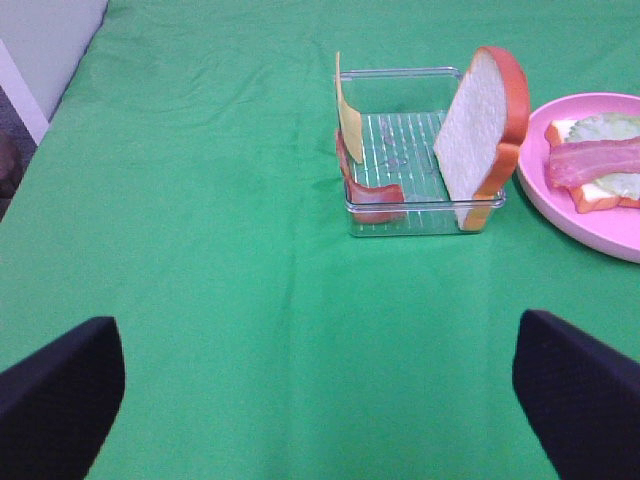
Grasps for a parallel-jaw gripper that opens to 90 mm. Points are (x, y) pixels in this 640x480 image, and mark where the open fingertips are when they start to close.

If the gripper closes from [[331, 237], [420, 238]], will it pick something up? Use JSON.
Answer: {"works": false, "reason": "finger_hits_object"}

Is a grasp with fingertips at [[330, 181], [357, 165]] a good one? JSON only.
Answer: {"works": false, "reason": "off_balance"}

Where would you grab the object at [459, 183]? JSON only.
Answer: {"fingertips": [[452, 91], [539, 99]]}

